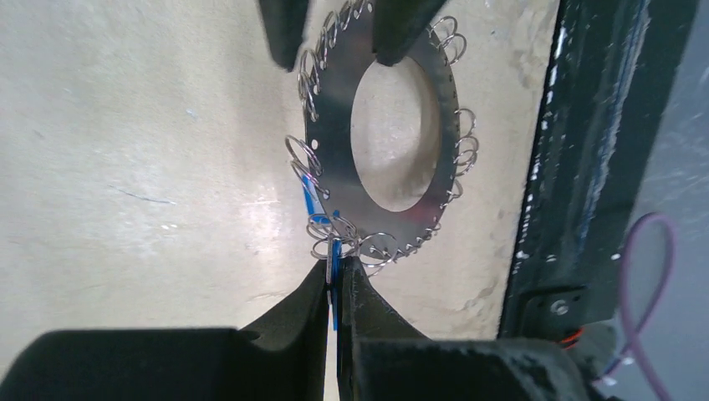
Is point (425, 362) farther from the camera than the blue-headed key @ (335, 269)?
No
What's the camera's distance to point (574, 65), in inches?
It's 10 in away.
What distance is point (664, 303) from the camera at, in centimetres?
I'd estimate 38 cm.
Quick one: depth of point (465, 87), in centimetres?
That's 24 cm.
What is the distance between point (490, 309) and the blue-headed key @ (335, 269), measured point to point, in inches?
Looks like 10 in.
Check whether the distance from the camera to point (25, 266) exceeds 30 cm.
No
